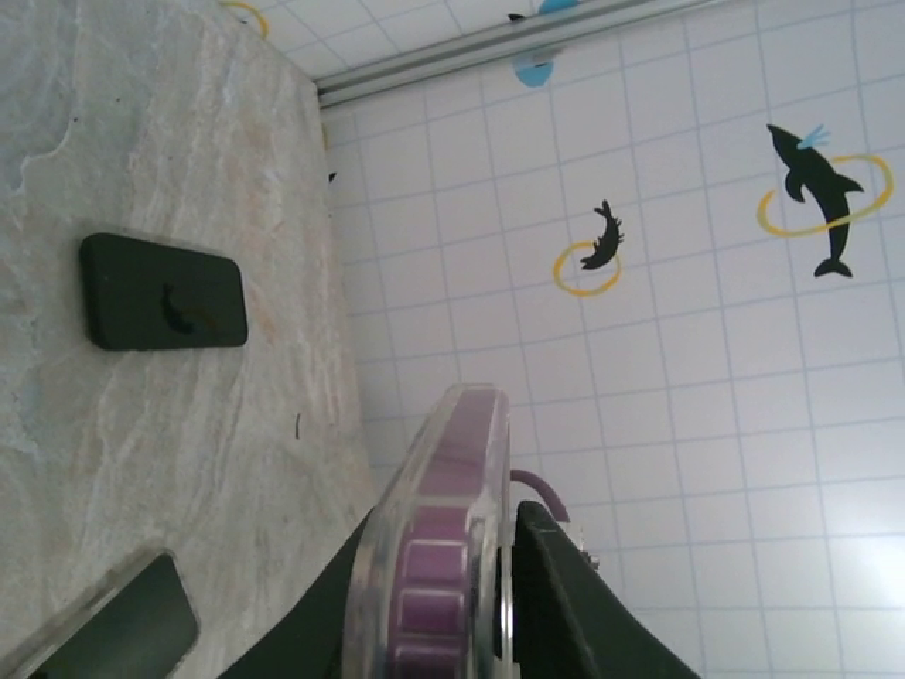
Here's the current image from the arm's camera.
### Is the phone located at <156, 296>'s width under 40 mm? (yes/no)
no

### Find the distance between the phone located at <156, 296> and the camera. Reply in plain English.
Relative to the camera, the phone located at <156, 296> sits at a depth of 378 mm.

